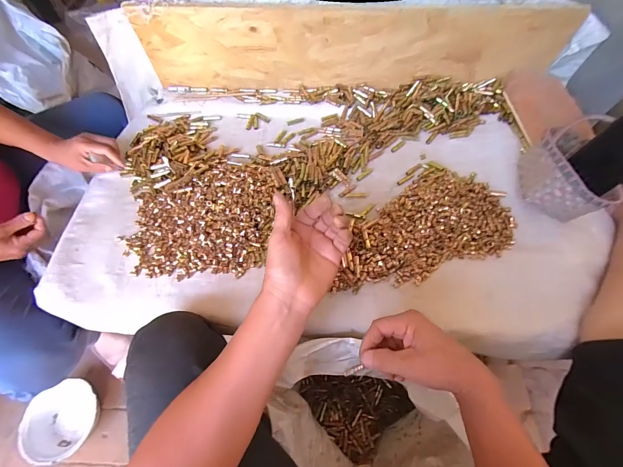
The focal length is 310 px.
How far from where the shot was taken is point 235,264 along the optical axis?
1.724 ft

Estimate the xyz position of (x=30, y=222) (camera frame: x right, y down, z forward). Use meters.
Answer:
(-0.510, -0.021, 0.550)

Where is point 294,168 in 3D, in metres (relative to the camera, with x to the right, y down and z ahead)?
(-0.034, -0.129, 0.607)

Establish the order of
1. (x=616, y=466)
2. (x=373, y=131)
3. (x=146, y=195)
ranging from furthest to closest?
(x=373, y=131) → (x=146, y=195) → (x=616, y=466)

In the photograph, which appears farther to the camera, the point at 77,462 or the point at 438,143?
the point at 77,462

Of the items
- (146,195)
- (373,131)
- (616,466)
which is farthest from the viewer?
(373,131)

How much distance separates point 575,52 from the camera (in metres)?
0.64

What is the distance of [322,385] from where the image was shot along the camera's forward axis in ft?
2.33

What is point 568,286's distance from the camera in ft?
1.59

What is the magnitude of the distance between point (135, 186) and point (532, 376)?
1.16 meters

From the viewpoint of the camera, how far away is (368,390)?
75.5cm

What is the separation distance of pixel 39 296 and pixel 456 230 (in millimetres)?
714

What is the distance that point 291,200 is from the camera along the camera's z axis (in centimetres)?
58.7

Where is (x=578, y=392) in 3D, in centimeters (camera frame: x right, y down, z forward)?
(34.1, 20.4, 40.0)

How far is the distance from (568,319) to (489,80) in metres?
0.55

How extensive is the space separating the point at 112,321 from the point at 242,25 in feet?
2.01

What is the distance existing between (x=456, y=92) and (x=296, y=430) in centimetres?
76.0

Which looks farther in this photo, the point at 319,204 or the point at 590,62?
the point at 590,62

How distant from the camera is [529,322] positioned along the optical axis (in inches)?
19.15

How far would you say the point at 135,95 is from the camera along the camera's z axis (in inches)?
31.00

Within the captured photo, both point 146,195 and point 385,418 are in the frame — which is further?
point 385,418

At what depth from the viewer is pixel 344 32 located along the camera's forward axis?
63.2 centimetres

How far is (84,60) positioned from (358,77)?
32.14 inches
